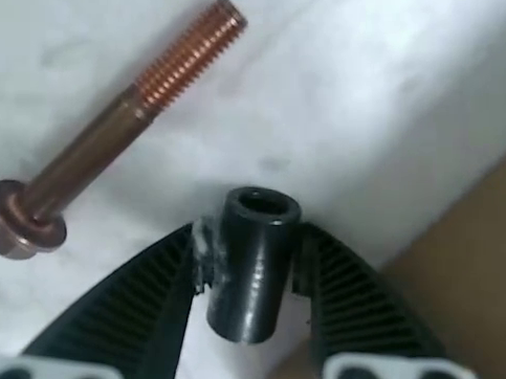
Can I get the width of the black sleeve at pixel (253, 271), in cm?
1.8
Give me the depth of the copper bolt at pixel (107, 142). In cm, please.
9.9
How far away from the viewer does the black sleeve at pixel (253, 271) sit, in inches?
4.2
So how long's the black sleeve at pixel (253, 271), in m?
0.036
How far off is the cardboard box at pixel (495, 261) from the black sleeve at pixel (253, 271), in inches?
2.0
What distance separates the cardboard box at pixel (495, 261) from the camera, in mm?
94
